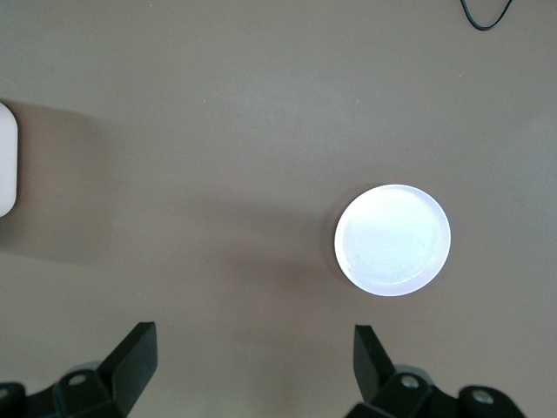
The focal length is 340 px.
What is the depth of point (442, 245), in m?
0.546
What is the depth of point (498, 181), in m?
0.537
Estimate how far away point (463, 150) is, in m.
0.532
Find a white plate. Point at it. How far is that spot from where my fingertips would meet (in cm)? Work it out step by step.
Where the fingertips would meet: pixel (258, 333), depth: about 16.4 cm
White plate: pixel (393, 231), depth: about 55.3 cm
Forward = object depth - fingertip depth = 55.3 - 16.4 = 38.9 cm
Right of the fingertips: about 19.7 cm
Down from the fingertips: about -2.6 cm
Total distance = sqrt(forward^2 + right^2 + down^2) = sqrt(38.9^2 + 19.7^2 + (-2.6)^2) = 43.7 cm
